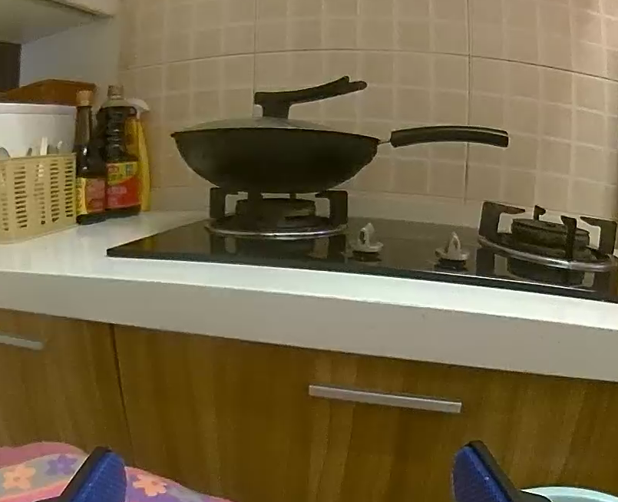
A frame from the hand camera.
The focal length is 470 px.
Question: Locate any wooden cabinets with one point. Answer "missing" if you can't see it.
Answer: (368, 433)

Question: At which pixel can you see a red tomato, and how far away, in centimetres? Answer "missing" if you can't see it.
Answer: missing

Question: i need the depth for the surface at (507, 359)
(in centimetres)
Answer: 38.1

